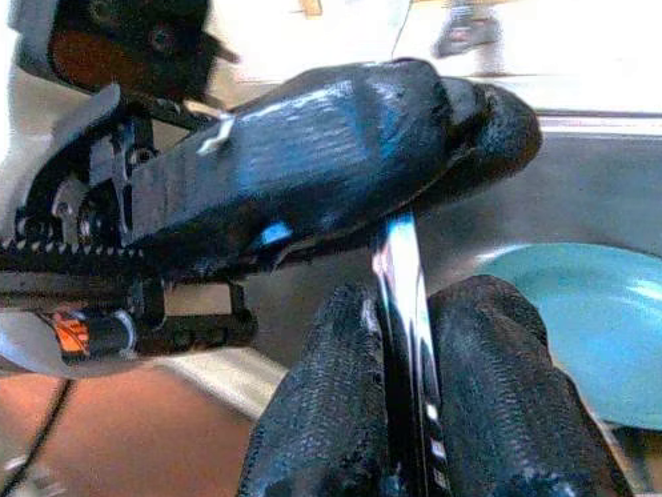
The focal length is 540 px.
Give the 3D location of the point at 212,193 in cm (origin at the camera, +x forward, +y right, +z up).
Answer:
(9.0, -2.0, 0.9)

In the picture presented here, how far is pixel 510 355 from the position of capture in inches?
2.74

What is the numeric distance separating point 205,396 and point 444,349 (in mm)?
233

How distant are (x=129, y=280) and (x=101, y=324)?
11 mm

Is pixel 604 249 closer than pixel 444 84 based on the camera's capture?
No

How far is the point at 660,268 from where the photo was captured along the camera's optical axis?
1.449 feet

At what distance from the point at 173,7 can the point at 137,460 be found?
0.204 meters

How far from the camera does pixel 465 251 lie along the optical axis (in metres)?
0.557

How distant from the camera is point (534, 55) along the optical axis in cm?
56.1

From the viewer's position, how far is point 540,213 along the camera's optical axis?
1.707 ft

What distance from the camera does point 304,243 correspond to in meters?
0.093

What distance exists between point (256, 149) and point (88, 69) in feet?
0.278

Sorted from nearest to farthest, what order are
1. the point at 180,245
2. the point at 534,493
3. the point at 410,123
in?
the point at 534,493 → the point at 410,123 → the point at 180,245

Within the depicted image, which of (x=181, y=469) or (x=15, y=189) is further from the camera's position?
(x=181, y=469)

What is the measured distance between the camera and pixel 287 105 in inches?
3.24

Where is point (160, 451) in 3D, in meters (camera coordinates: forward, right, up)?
(0.260, -0.081, -0.097)

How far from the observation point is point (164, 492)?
9.36 inches

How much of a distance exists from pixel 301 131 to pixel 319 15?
73.5 centimetres

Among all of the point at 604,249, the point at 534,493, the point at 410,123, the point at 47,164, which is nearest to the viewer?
the point at 534,493

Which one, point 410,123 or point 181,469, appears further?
point 181,469

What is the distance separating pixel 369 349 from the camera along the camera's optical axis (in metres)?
0.075

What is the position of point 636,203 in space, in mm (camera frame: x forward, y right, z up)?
(457, 272, 40)
